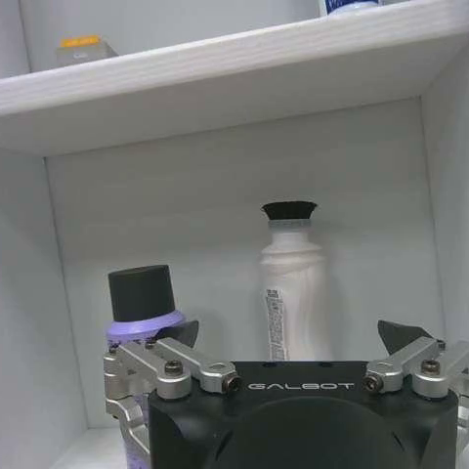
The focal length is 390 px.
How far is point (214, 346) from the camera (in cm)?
28.0
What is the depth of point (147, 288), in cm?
20.8
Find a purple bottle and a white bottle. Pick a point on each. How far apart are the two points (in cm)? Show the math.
Purple bottle: at (143, 298), depth ≈ 20.8 cm
White bottle: at (292, 261), depth ≈ 22.1 cm
Gap in the image plane ≈ 8.4 cm
Depth gap = 22.1 − 20.8 = 1.3 cm
Distance = √(gap in the image plane² + depth gap²) = √(8.4² + 1.3²) = 8.5 cm
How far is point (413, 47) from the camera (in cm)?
16.7
